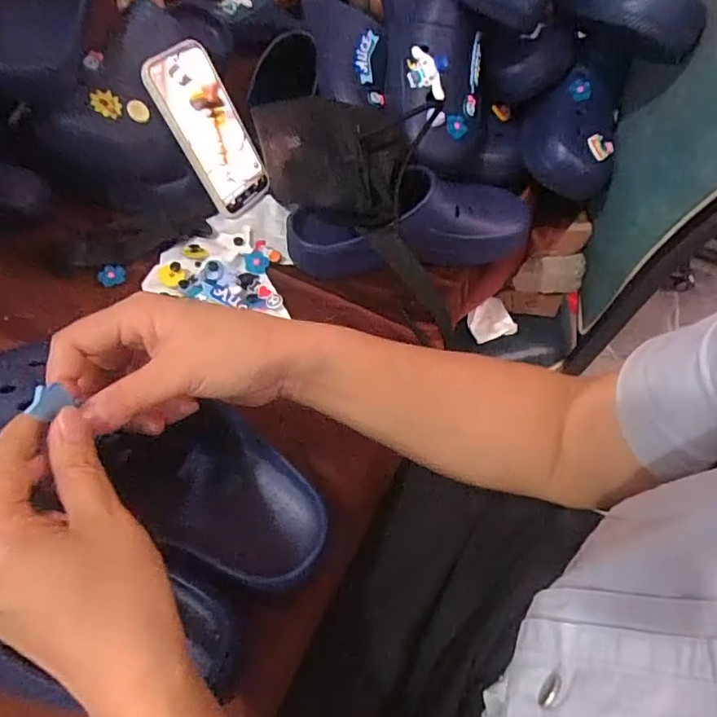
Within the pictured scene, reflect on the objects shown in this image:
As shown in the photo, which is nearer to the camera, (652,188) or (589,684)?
(589,684)

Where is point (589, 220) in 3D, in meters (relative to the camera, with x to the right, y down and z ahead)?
(0.299, -0.179, 0.704)

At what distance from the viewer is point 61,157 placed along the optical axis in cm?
52.9

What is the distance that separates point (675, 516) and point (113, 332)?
279mm

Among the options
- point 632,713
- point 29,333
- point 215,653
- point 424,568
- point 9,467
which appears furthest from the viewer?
point 29,333

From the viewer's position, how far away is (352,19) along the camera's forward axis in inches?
24.70

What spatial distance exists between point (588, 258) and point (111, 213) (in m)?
0.589

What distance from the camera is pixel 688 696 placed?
0.196 meters

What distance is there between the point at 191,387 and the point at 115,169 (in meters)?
0.367

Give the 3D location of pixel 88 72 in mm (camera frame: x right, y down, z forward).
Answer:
(-251, -266, 507)

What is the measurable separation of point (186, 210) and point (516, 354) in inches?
18.48

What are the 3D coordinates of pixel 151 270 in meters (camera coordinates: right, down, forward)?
(-0.205, -0.087, 0.540)

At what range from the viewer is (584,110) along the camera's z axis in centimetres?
64.2

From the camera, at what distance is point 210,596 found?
13.59 inches

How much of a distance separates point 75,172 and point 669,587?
1.922ft

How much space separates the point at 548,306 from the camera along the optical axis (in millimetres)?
770

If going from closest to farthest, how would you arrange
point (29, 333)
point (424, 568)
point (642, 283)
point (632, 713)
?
point (632, 713), point (424, 568), point (29, 333), point (642, 283)

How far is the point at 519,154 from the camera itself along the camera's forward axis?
0.666 metres

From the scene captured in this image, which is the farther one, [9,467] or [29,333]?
[29,333]

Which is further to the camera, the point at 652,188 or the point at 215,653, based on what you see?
the point at 652,188

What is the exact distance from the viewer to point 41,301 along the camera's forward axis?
51.5cm

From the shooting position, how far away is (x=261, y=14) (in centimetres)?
81.4

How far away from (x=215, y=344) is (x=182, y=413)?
0.196 ft
